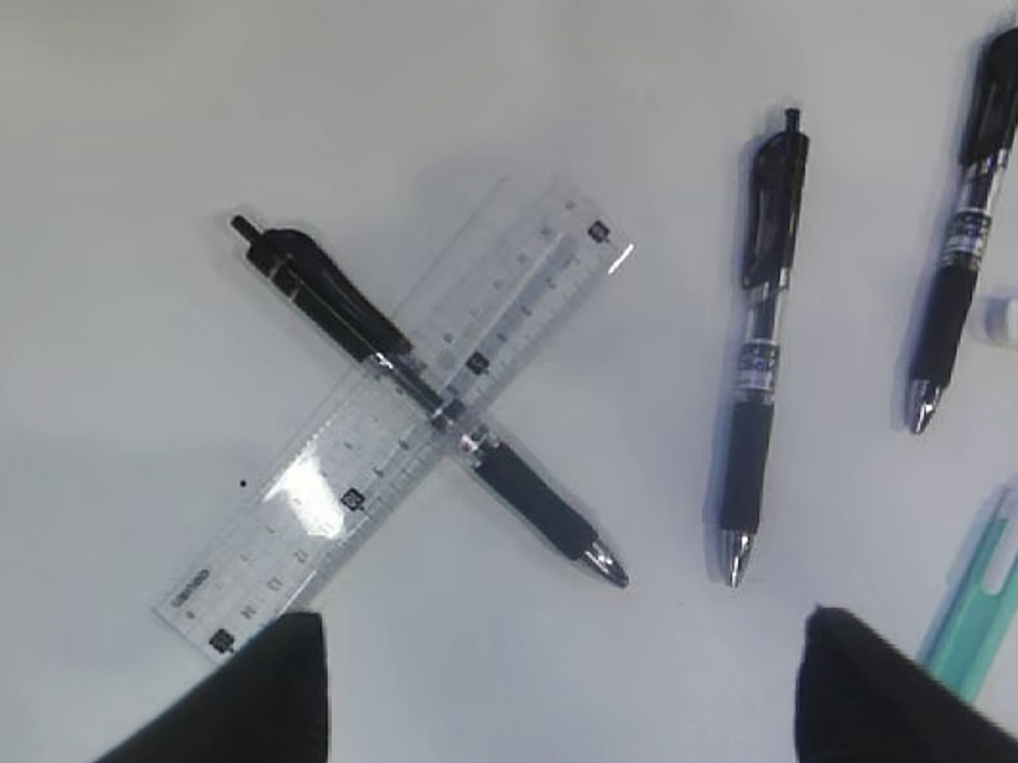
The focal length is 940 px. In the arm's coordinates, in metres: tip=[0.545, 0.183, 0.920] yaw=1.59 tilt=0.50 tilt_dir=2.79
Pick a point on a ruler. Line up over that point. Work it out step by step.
Ruler: at (395, 432)
Where the gripper would land: (454, 592)
Gap right in the image ≈ -0.018 m
Gap up in the image ≈ 0.044 m
Image right, in the arm's axes = (cos(yaw), sin(yaw)) = (cos(1.59), sin(1.59)) = (-0.019, 1.000)
Image up, in the arm's axes = (-sin(yaw), cos(yaw)) = (-1.000, -0.019)
Move = gap right · image right + gap up · image up = -0.018 · (-0.019, 1.000) + 0.044 · (-1.000, -0.019) = (-0.044, -0.019) m
Target = tip + move = (0.545, 0.183) + (-0.044, -0.019) = (0.501, 0.164) m
Distance to move = √((-0.044)² + (-0.019)²) = 0.048 m
Lined up to begin with (within 0.02 m)? 0.048 ≥ 0.02, so no
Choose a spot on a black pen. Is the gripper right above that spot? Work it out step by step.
Black pen: at (422, 401)
Where the gripper would land: (454, 592)
Gap right in the image ≈ -0.011 m
Gap up in the image ≈ 0.052 m
Image right, in the arm's axes = (cos(yaw), sin(yaw)) = (cos(1.59), sin(1.59)) = (-0.019, 1.000)
Image up, in the arm's axes = (-sin(yaw), cos(yaw)) = (-1.000, -0.019)
Move = gap right · image right + gap up · image up = -0.011 · (-0.019, 1.000) + 0.052 · (-1.000, -0.019) = (-0.052, -0.012) m
Target = tip + move = (0.545, 0.183) + (-0.052, -0.012) = (0.493, 0.171) m
Distance to move = √((-0.052)² + (-0.012)²) = 0.053 m
Lined up (within 0.02 m)? 0.053 ≥ 0.02, so no
